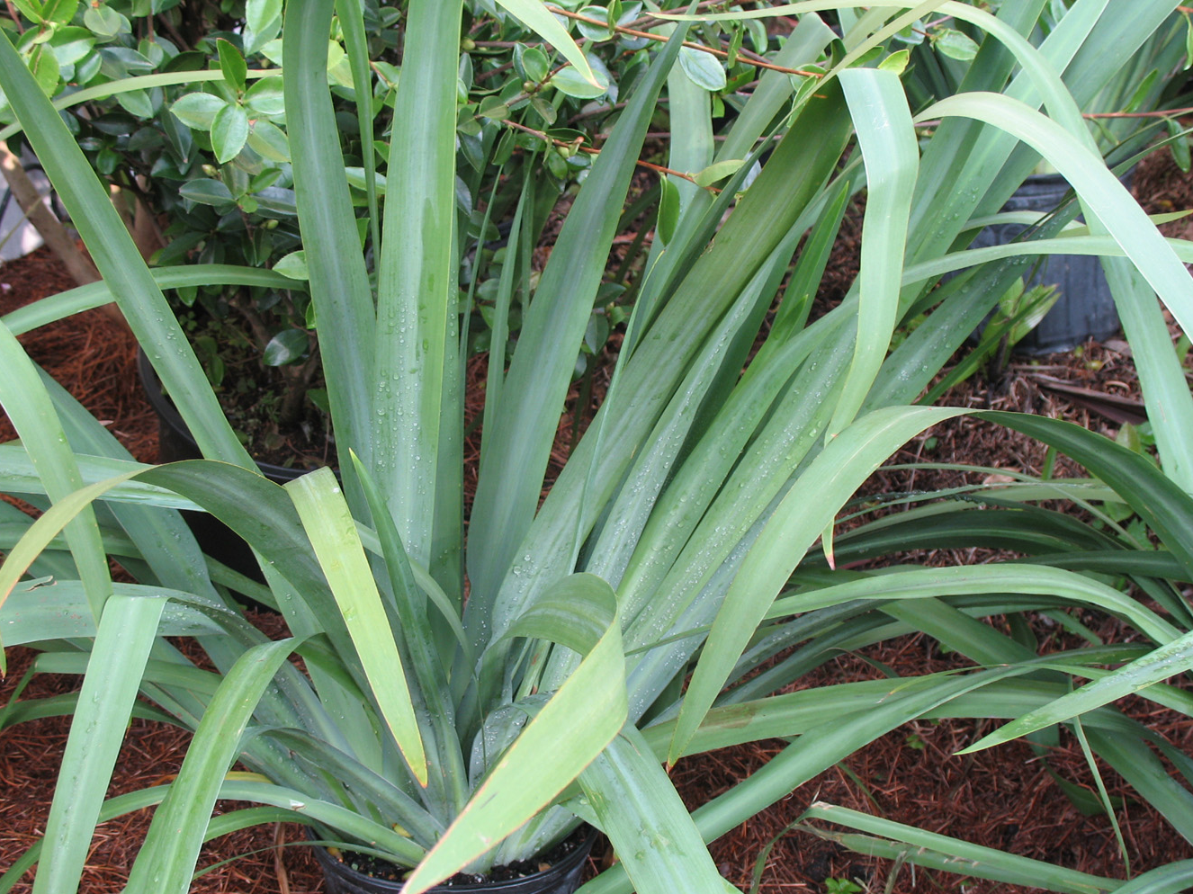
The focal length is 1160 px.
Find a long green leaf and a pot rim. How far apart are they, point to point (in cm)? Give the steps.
Long green leaf: at (549, 359), depth: about 92.5 cm
Pot rim: at (460, 889), depth: about 92.2 cm
Offset across the image: about 42.8 cm
Depth offset = 92.5 - 92.2 = 0.3 cm
Distance = sqrt(offset across the image^2 + depth offset^2) = sqrt(42.8^2 + 0.3^2) = 42.8 cm
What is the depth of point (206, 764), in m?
0.677
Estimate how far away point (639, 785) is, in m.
0.713
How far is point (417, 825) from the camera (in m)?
0.917
